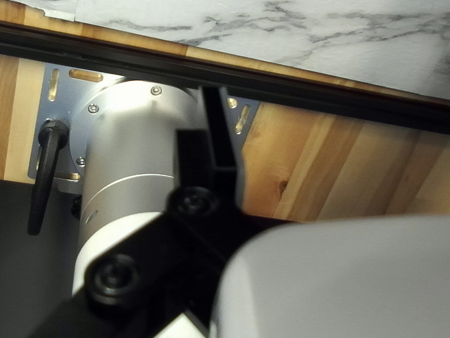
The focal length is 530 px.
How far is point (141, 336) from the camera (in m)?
0.098
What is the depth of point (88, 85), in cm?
44.7
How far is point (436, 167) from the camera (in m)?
0.521
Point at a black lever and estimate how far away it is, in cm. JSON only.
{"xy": [55, 130], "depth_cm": 45.6}
